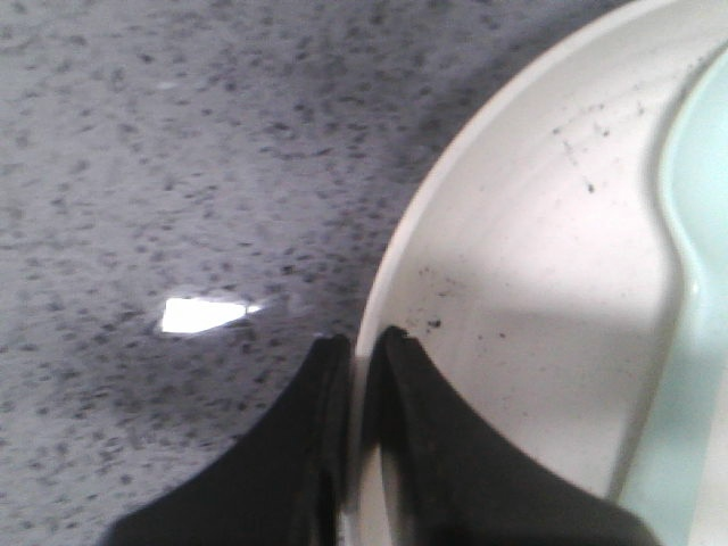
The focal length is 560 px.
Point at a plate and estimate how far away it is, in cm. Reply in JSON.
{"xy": [529, 267], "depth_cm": 13.5}
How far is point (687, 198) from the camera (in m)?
0.133
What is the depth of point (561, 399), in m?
0.139
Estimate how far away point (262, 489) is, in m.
0.066
